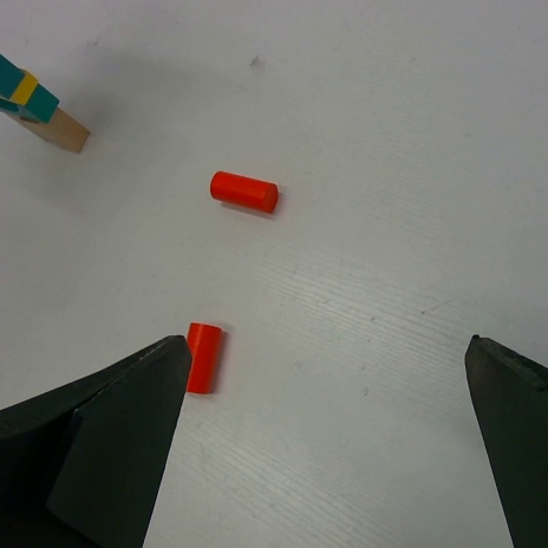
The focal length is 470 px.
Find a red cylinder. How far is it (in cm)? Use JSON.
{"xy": [237, 189], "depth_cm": 36.0}
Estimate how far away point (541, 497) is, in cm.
9.5
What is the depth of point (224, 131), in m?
0.41
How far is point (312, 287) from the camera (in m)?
0.35
